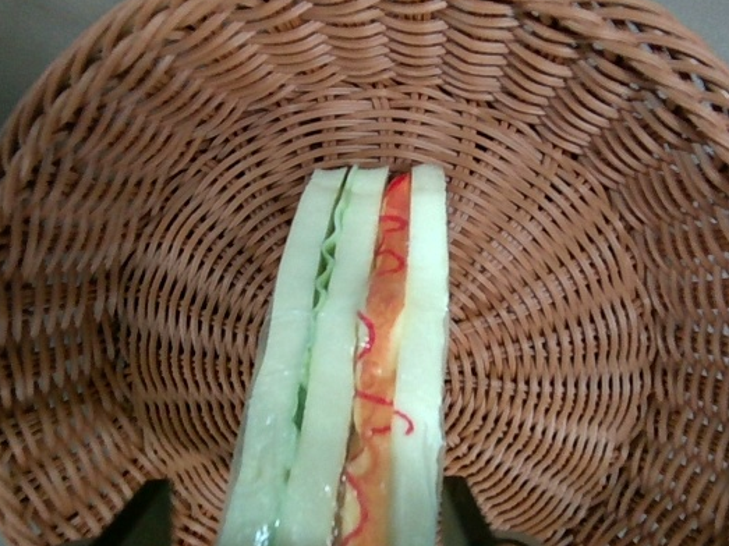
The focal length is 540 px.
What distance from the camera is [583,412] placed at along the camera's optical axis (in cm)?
21.6

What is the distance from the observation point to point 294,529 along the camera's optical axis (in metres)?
0.12

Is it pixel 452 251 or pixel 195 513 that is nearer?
pixel 452 251

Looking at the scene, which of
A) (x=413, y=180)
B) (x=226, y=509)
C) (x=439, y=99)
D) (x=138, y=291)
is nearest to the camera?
(x=226, y=509)

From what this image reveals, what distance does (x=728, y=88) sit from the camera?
0.15 meters

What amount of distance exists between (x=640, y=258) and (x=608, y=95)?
7.0 cm

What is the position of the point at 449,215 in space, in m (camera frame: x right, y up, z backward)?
(0.032, 0.022, -0.203)

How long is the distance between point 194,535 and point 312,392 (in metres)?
0.14

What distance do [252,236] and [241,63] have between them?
64 millimetres

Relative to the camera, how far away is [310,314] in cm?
15.3

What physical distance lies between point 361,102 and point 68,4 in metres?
0.12

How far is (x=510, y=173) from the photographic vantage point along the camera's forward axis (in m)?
0.20

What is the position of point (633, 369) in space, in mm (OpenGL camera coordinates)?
(107, -39, -211)

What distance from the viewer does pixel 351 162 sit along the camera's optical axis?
20.1 centimetres

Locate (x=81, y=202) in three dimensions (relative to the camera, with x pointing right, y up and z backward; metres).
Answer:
(-0.099, 0.025, -0.192)

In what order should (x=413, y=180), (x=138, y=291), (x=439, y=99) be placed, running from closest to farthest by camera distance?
(x=413, y=180), (x=439, y=99), (x=138, y=291)

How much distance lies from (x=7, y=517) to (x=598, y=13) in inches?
10.08

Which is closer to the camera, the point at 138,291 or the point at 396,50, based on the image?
the point at 396,50

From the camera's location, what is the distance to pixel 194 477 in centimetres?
23.5

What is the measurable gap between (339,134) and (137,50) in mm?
71

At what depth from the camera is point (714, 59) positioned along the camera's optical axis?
0.482ft

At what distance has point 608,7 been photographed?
0.485ft

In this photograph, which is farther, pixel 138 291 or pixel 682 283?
pixel 138 291
